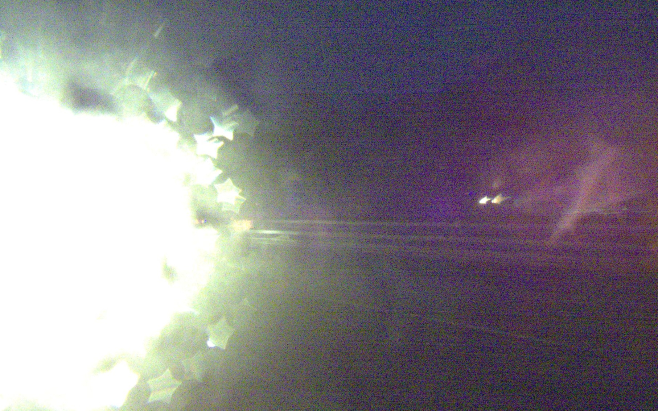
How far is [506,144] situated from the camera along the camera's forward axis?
34.3 meters

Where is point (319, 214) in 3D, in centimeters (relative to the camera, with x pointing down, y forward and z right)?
(109, 4297, -120)

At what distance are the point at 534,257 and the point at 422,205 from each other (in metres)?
26.3

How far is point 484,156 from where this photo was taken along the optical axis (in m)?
34.8

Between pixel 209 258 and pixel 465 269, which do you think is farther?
pixel 209 258

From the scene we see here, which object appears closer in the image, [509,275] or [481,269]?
[509,275]

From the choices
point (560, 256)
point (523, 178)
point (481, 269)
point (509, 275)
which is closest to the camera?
point (560, 256)

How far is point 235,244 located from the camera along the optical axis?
17045 mm

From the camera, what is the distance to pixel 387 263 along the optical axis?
462 inches

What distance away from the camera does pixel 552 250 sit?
8709 mm

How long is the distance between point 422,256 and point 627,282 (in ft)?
15.6

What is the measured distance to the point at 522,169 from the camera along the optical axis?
1455 inches

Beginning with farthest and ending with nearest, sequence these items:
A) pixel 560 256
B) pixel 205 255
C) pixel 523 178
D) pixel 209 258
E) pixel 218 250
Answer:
pixel 523 178 → pixel 218 250 → pixel 205 255 → pixel 209 258 → pixel 560 256

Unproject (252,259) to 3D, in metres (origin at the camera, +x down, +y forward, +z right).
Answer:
(2.10, 14.52, -3.05)

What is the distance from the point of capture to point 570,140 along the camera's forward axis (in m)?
30.6

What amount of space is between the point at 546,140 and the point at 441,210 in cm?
1211

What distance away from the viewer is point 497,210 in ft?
122

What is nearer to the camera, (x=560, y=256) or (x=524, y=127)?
(x=560, y=256)

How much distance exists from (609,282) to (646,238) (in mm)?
2218

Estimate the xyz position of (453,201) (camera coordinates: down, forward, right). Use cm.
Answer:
(-50, 4427, 1529)

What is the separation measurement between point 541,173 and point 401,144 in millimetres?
24006

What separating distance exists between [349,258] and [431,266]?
131 inches

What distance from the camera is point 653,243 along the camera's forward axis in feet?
25.1
